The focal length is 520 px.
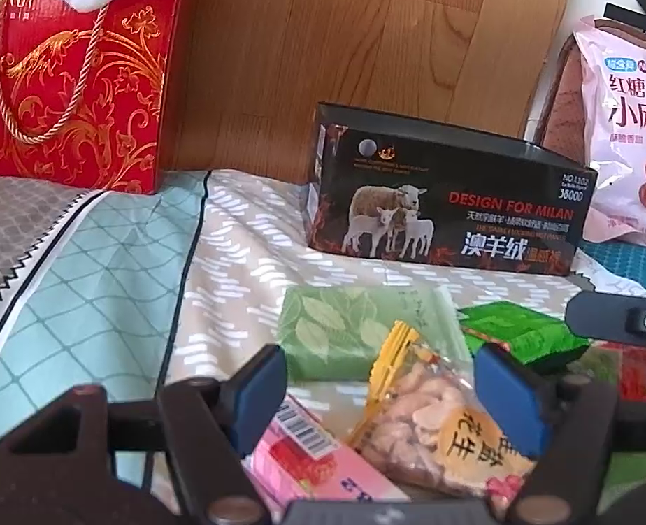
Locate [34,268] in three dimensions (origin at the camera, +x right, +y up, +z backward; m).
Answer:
(-0.152, -0.005, -0.244)

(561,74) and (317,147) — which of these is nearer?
(317,147)

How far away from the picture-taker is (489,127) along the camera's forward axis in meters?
0.533

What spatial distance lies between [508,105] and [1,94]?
0.490 metres

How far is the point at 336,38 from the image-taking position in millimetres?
462

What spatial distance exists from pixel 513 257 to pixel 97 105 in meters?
0.333

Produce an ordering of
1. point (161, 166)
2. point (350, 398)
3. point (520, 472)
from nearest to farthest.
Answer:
point (520, 472)
point (350, 398)
point (161, 166)

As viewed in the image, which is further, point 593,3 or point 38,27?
point 593,3

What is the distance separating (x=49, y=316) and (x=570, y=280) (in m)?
0.347

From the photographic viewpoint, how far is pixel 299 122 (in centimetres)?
49.6

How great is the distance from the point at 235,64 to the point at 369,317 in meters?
0.327

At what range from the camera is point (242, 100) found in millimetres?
477

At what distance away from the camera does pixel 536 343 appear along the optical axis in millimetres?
217

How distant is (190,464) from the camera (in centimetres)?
7.2

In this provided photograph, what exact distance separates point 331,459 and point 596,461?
0.103 metres

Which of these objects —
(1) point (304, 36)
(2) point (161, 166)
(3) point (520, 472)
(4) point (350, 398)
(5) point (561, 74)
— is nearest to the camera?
(3) point (520, 472)

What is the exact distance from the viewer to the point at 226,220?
0.350 m

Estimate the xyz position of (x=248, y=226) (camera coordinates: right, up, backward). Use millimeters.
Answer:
(-52, 25, -363)

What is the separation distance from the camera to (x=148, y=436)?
92 millimetres

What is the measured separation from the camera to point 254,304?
0.270 meters

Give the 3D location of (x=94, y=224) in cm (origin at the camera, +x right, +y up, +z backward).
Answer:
(-14.6, 2.3, -30.9)

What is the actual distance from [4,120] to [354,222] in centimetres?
28.7
